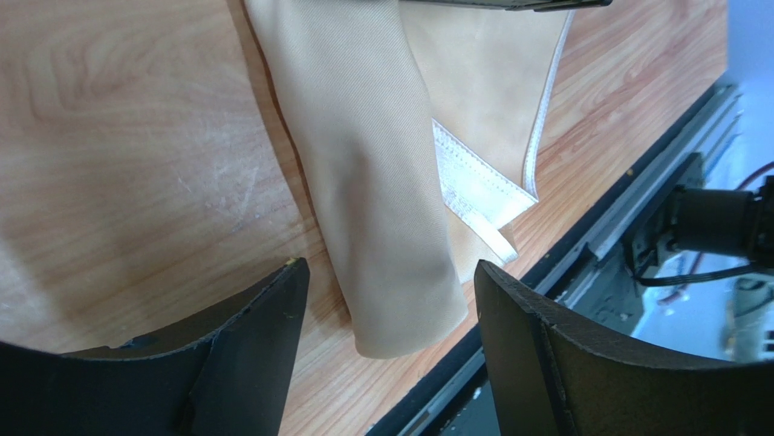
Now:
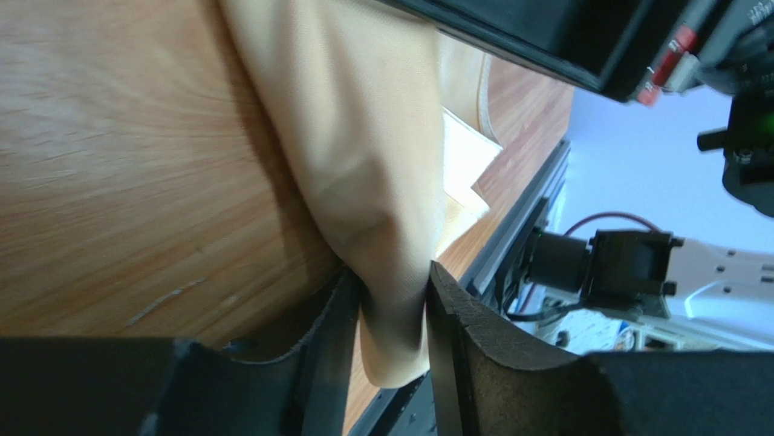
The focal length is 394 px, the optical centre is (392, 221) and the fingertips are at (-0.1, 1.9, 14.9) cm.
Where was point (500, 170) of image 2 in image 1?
[598, 124]
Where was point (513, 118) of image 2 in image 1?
[607, 67]
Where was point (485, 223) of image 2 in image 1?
[587, 181]
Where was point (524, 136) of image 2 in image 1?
[634, 85]
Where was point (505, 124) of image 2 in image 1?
[594, 74]
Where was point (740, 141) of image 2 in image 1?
out of view
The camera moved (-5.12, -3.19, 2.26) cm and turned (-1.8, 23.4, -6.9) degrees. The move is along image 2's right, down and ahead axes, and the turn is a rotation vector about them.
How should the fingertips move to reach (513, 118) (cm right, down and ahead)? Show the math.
Match in image 1: (607, 67)
Lens distortion: small
With the camera's turn undone = (607, 67) rotated by (1.8, -23.4, 6.9) degrees = (444, 88)
Disparity in x = 444 - 513 = -69 px
Pixels from centre = 444 - 392 = 52 px
Depth = (focal length * move right - pixels from centre * move ahead) / disparity = (394 * (-5.12) - 52 * 2.26) / (-69) = (-2017.28 - 117.52) / (-69) = -2134.8 / (-69) = 30.9 cm
Right of the camera = (x - centre x) * depth / focal length = (513 - 392) * 30.9 / 394 = 9.5 cm
Down from the camera = (y - centre y) * depth / focal length = (118 - 221) * 30.9 / 394 = -8.1 cm
From the fingertips = (right, down, depth) - fingertips = (9.5, -8.1, 30.9) - (-0.1, 1.9, 14.9) = (9.6, -10.0, 16.0) cm
Between the fingers? no
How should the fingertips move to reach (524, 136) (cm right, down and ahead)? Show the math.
Match in image 1: (634, 85)
Lens distortion: small
With the camera's turn undone = (634, 85) rotated by (1.8, -23.4, 6.9) degrees = (463, 109)
Disparity in x = 463 - 524 = -61 px
Pixels from centre = 463 - 392 = 71 px
Depth = (focal length * move right - pixels from centre * move ahead) / disparity = (394 * (-5.12) - 71 * 2.26) / (-61) = (-2017.28 - 160.46) / (-61) = -2177.74 / (-61) = 35.7 cm
Right of the camera = (x - centre x) * depth / focal length = (524 - 392) * 35.7 / 394 = 12.0 cm
Down from the camera = (y - centre y) * depth / focal length = (136 - 221) * 35.7 / 394 = -7.7 cm
From the fingertips = (right, down, depth) - fingertips = (12.0, -7.7, 35.7) - (-0.1, 1.9, 14.9) = (12.1, -9.6, 20.8) cm
Between the fingers? no
